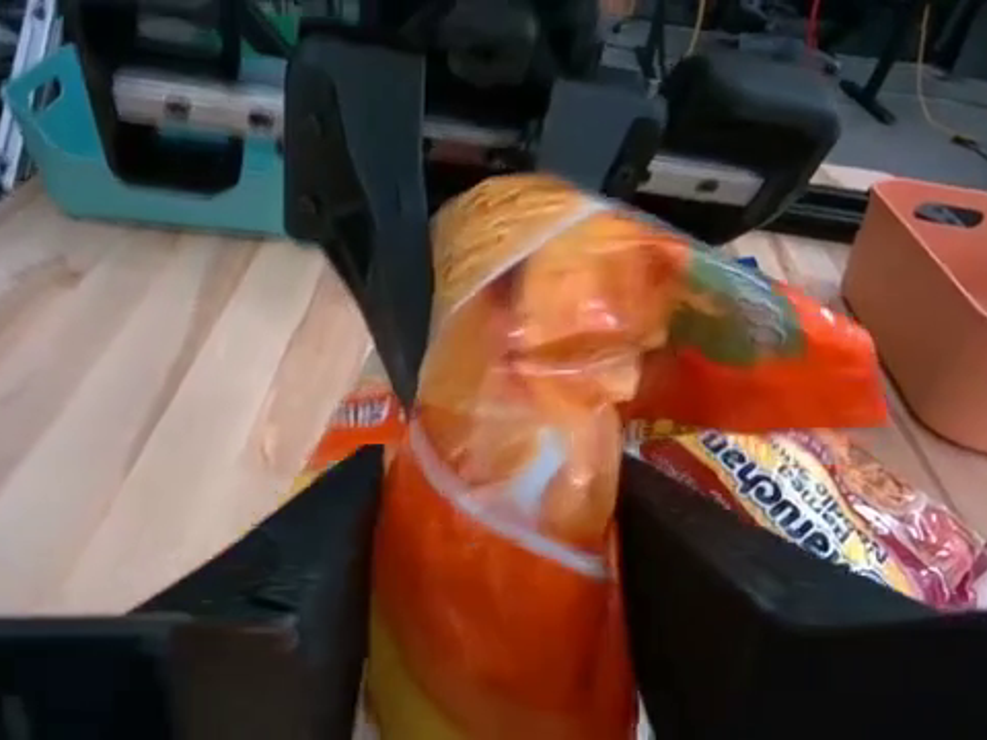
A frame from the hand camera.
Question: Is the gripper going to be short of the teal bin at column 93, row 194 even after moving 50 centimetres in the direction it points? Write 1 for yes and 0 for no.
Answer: 0

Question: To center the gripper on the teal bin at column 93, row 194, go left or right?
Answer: left

